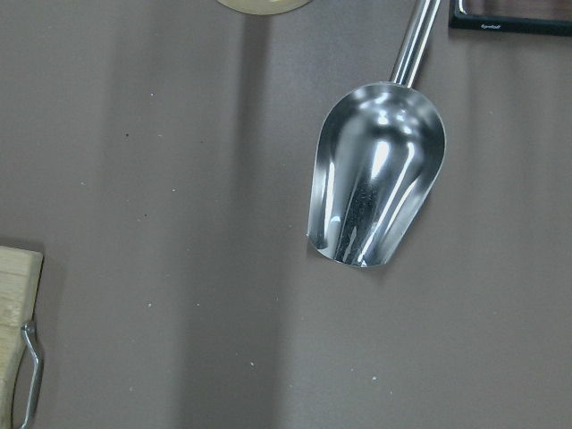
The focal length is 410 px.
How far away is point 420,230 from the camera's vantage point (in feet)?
1.15

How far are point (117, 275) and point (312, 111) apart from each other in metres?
0.23

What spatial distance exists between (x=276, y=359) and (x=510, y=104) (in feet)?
0.97

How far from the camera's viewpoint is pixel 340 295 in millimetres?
352

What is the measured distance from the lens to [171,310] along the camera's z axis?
36.3cm

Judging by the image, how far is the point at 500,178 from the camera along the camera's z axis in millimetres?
350

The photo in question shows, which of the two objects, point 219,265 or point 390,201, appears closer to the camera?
point 390,201

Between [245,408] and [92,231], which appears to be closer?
[245,408]

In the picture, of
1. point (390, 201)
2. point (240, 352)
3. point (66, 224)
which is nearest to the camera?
point (390, 201)

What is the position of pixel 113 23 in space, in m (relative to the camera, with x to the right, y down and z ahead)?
(-0.164, -0.180, 0.392)

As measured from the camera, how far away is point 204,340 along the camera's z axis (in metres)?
0.36

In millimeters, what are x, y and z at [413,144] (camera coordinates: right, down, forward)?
(99, -54, 324)

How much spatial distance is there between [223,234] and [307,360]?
0.424 ft

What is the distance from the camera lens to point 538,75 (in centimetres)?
35.5

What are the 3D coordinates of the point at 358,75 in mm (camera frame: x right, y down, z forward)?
(64, -123, 368)

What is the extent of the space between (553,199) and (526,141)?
0.176 feet

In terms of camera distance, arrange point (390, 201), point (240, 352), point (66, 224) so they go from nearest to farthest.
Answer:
point (390, 201) → point (240, 352) → point (66, 224)

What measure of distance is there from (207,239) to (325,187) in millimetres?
115

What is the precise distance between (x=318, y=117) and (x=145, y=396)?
28.7 cm

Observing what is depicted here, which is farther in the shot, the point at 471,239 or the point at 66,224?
the point at 66,224

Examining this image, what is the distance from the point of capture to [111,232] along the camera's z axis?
0.37 m

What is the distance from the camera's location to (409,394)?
340mm

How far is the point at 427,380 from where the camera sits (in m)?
0.34
